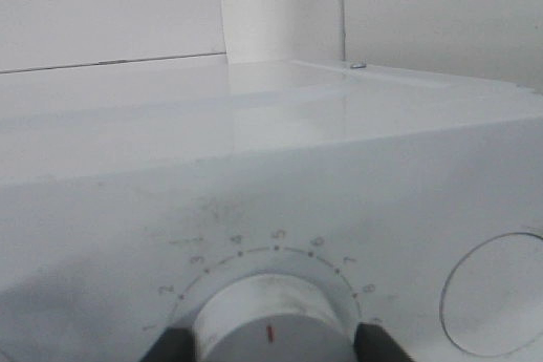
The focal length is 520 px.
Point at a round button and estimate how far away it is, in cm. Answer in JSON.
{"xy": [502, 295], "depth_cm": 13.6}
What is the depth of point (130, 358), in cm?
12.2
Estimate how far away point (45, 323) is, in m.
0.115
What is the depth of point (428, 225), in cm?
12.5
